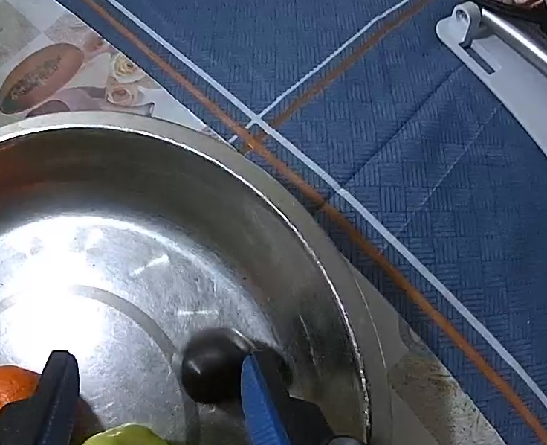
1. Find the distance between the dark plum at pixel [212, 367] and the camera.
13.8 cm.
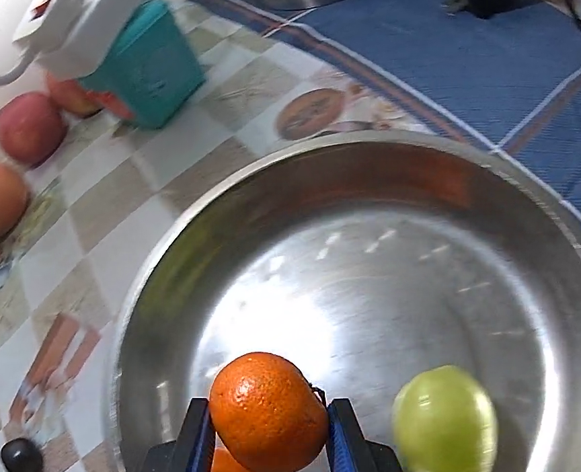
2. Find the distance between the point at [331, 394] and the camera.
17.6 cm.
